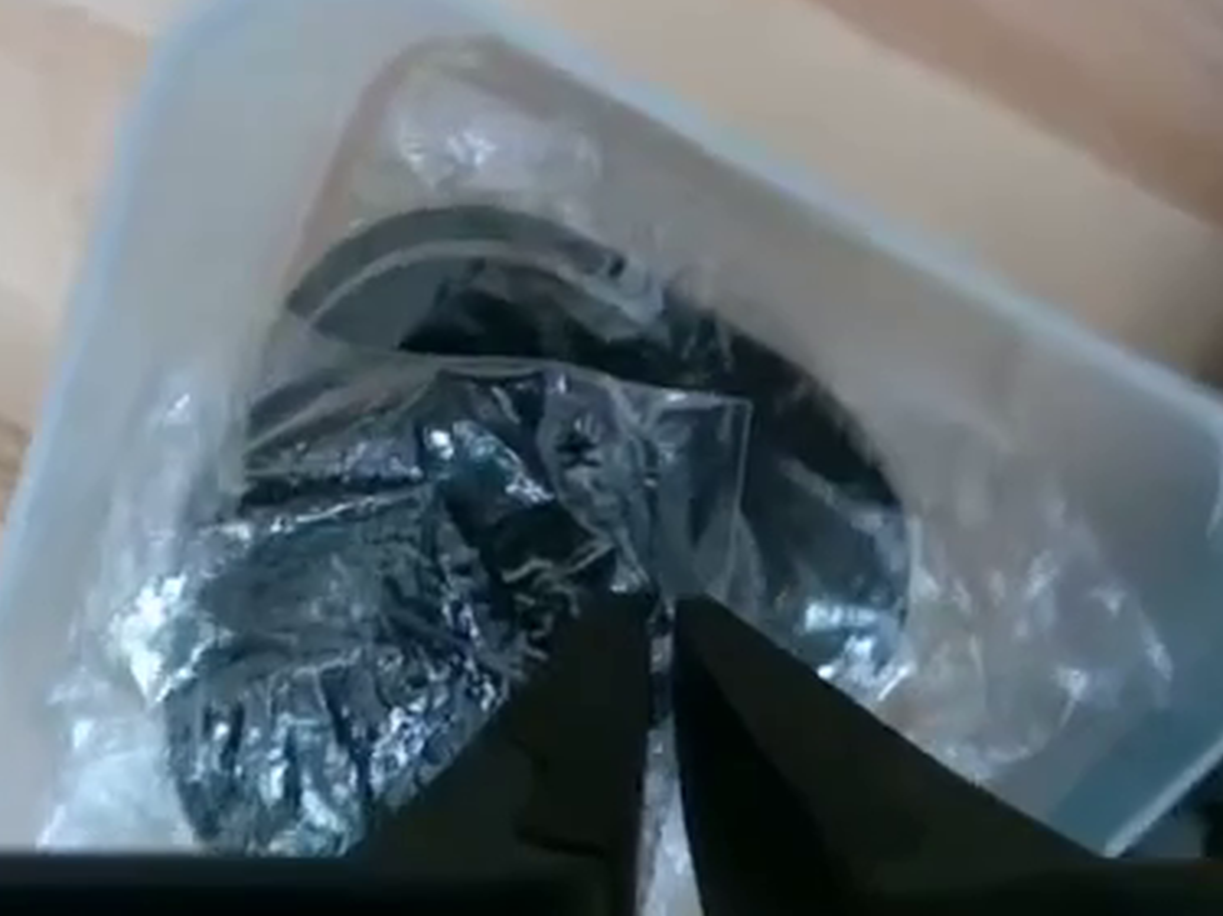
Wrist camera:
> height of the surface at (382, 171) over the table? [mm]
0
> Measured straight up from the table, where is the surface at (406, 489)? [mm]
45
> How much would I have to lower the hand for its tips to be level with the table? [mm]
68
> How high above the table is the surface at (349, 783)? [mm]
61
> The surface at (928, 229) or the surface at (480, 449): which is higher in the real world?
surface at (480, 449)
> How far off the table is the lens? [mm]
158
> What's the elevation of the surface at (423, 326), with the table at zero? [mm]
28
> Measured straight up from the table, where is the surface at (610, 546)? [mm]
51
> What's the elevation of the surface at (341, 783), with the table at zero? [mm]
61
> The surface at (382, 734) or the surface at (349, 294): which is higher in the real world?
surface at (382, 734)
